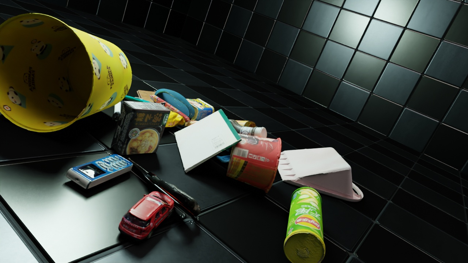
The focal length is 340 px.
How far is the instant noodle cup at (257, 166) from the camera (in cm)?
82.2
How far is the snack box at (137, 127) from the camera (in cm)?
76.5
